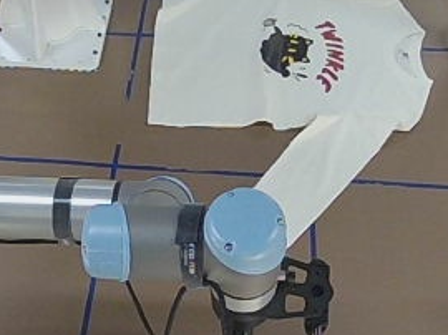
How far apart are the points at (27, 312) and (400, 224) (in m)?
0.709
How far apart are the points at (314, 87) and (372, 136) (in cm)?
18.2
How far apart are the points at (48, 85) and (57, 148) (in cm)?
19.1
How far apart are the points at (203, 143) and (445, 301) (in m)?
0.556
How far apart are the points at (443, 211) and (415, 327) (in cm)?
25.8
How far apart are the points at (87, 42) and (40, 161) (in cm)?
34.9
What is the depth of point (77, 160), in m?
1.259
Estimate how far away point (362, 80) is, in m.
1.386
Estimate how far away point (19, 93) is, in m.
1.365
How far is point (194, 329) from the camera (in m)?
1.050
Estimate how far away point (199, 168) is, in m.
1.251
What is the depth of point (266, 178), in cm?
123.1
